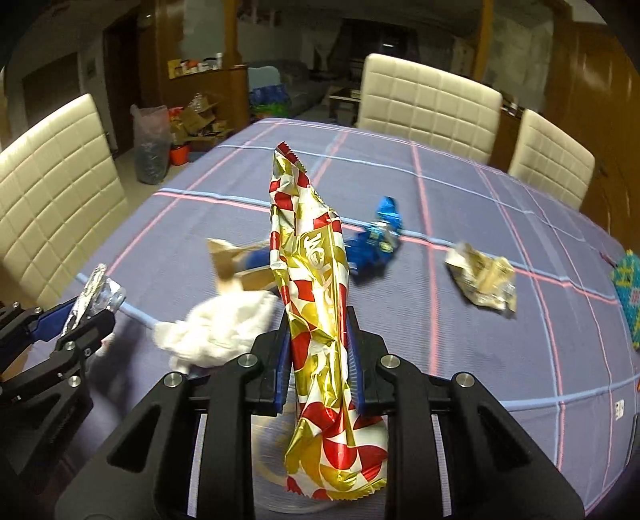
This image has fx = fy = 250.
- Give the depth of the spot at pixel (487, 364) relative to the camera.
- about 15.3 cm
- Estimate depth: the crumpled gold wrapper @ (482, 280).
- about 18.5 cm
- Give the range difference of the blue wrapper @ (378, 236) relative to the long red-and-gold snack wrapper @ (315, 280).
- about 7.6 cm
- How far does the spot at pixel (439, 322) lie from the point of view of this shot?
- about 18.2 cm
- How much deeper does the spot at pixel (183, 141) sit in the image than the spot at pixel (363, 393)?
- about 183.2 cm
